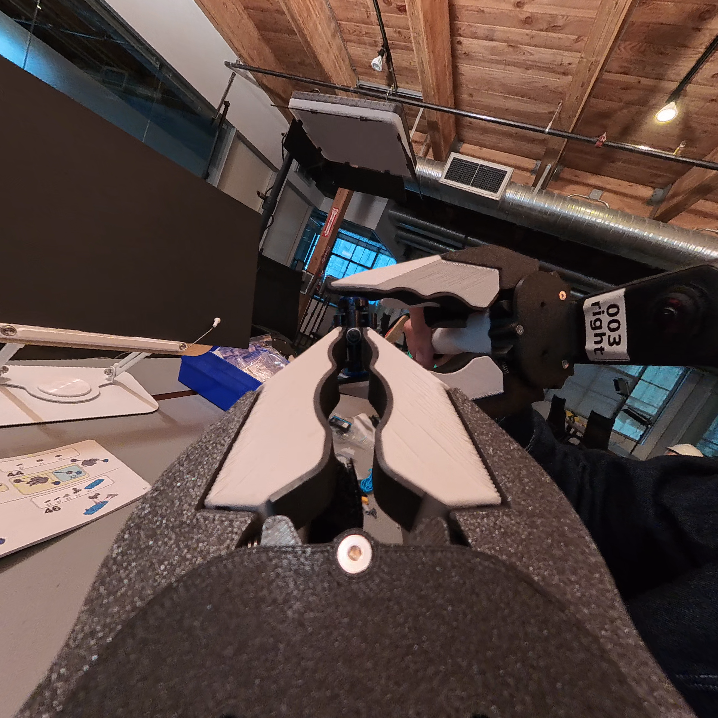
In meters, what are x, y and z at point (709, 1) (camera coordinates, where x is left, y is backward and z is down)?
(-2.054, -1.767, -2.095)

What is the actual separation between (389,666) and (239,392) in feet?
2.028

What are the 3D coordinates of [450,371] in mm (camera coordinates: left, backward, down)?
(-50, -166, 7)

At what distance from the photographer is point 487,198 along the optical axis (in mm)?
3267

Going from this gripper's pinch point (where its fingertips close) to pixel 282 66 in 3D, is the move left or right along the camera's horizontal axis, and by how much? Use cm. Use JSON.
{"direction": "left", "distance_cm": 101.3}

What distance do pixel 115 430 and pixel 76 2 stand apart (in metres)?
4.541

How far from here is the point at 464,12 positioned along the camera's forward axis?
2406mm

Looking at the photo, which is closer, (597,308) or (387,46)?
(597,308)

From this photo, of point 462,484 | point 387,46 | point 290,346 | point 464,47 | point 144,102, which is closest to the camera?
point 462,484

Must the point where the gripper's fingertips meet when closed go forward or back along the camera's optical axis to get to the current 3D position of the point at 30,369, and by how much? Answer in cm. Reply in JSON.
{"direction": "forward", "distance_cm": 33.3}

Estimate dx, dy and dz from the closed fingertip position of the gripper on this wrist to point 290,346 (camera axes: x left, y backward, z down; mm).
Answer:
(228, -853, -26)

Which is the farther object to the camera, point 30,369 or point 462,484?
point 30,369

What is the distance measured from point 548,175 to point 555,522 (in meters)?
4.228

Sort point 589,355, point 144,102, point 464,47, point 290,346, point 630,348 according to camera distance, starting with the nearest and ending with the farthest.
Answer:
1. point 630,348
2. point 589,355
3. point 290,346
4. point 464,47
5. point 144,102

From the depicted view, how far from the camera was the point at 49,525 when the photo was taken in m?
0.287

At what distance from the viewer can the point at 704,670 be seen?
21.4cm

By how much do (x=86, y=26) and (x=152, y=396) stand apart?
4619 millimetres

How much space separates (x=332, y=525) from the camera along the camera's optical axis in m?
0.358

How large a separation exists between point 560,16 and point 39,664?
3.676 meters

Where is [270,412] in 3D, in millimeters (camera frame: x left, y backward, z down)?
(25, -86, 15)

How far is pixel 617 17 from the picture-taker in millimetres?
1689

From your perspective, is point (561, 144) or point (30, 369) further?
point (561, 144)

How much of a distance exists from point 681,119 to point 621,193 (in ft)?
3.063

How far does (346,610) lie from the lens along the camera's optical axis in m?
0.045

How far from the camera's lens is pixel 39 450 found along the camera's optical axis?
0.364 m

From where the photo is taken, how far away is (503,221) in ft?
15.725

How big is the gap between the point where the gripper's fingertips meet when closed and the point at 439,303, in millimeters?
55
